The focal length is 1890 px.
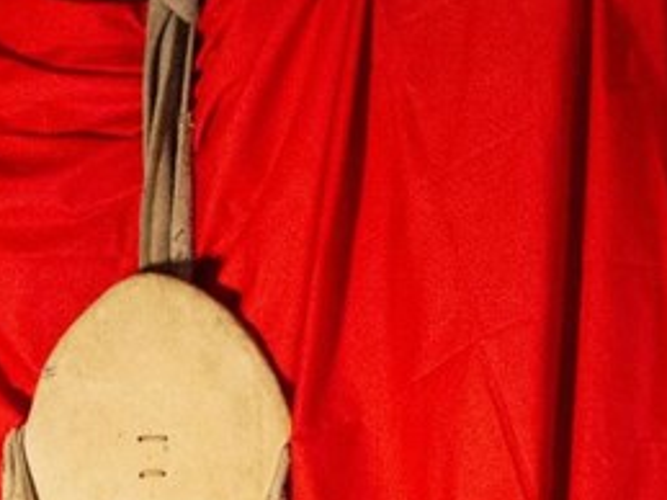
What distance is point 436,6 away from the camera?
213 centimetres

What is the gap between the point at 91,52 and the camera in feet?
7.61

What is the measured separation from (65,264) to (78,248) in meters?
0.02

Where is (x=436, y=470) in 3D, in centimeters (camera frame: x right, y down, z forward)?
(11, 24, 209)

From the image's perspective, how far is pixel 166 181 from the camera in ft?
7.34

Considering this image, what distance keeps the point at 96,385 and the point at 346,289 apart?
0.33 metres

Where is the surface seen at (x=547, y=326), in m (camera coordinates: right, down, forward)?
(0.22, 0.08, 2.03)

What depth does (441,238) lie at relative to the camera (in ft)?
6.86

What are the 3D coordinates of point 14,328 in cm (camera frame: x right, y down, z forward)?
(-39, 10, 231)

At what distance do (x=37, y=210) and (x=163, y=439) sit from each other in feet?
1.08

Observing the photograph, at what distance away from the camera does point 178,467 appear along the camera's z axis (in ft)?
7.28

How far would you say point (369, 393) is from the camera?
2133 millimetres

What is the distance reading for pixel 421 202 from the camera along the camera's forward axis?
2109 mm

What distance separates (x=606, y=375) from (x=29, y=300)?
28.6 inches

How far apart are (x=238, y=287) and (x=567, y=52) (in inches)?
18.5

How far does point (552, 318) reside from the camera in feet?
6.66

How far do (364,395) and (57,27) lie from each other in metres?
0.61

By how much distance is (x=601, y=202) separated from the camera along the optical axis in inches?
79.8
